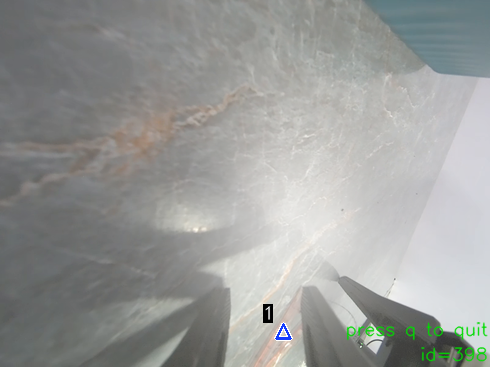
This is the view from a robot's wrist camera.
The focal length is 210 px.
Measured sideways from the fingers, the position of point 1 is 2 cm right.
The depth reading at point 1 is 16 cm.
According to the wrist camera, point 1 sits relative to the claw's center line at 8 cm down.
